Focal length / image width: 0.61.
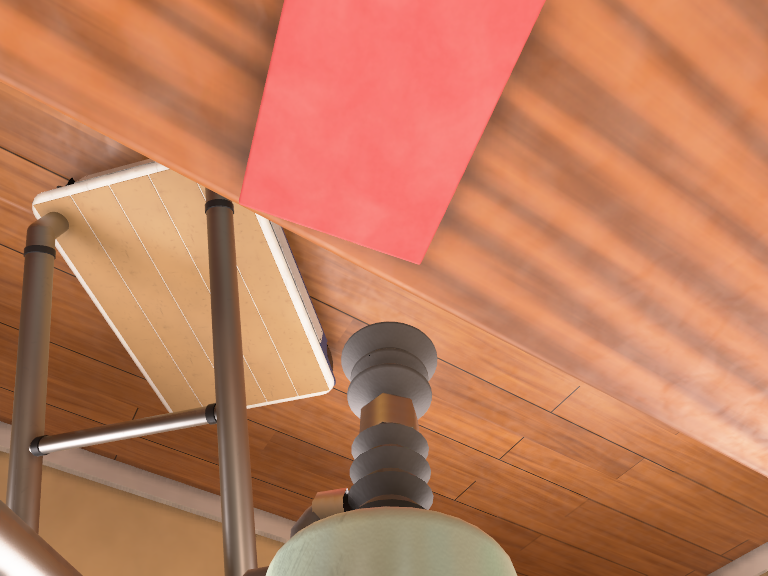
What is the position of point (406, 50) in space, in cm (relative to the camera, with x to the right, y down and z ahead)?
(1.5, -16.2, 32.3)

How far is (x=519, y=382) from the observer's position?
1.528m

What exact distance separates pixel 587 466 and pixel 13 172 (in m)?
1.993

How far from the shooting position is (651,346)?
1.639 ft

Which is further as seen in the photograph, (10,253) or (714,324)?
(10,253)

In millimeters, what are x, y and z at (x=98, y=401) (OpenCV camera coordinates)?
(-952, 379, 1583)

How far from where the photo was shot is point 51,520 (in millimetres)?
1524

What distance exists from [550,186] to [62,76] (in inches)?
15.76

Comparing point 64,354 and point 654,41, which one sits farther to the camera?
point 64,354

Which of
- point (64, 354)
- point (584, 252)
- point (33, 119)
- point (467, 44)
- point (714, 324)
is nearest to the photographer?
point (467, 44)

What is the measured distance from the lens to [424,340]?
11.8cm

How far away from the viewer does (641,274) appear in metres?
0.454

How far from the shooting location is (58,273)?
1326 mm

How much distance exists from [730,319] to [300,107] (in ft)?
1.519

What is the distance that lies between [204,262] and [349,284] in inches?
15.40

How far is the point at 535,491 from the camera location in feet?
5.969

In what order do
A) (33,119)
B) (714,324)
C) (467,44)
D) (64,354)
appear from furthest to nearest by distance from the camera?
(64,354) > (33,119) > (714,324) > (467,44)

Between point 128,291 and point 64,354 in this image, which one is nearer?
point 128,291

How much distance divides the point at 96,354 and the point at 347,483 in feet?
3.218

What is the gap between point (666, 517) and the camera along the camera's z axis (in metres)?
1.901

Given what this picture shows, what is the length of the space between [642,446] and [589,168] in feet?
5.327

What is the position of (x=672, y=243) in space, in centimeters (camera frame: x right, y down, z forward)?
(26.5, -4.1, 43.7)

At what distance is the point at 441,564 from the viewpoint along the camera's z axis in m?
0.060
